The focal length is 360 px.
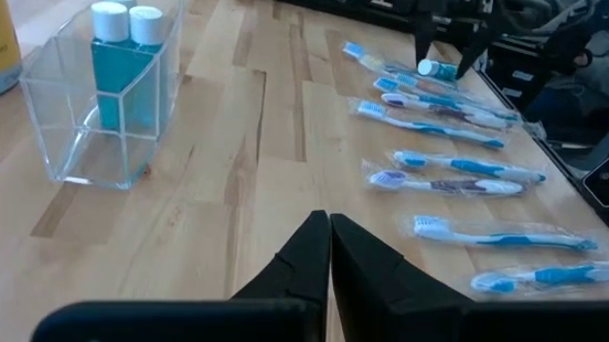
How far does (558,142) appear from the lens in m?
1.389

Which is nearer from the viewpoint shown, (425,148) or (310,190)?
(310,190)

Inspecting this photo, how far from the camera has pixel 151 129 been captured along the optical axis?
0.289 metres

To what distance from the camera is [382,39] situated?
2.067ft

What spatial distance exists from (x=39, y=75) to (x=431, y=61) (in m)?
0.493

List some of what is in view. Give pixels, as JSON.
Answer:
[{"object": "toothbrushing station", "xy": [104, 94]}]

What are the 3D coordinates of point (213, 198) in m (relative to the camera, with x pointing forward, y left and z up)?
(0.269, 0.069, -0.020)

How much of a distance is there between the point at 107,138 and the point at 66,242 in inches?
3.93

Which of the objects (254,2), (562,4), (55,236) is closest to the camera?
(55,236)

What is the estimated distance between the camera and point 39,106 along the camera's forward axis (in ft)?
0.686

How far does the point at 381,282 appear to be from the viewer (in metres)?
0.065

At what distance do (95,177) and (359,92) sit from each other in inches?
12.45

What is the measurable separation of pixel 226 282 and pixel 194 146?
0.131 meters

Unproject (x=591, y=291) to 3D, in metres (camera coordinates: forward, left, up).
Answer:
(0.301, -0.239, -0.100)

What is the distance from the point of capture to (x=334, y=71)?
480 millimetres

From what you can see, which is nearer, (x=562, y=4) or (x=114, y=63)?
(x=114, y=63)

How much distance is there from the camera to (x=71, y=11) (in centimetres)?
41.9

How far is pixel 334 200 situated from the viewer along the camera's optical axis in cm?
30.2
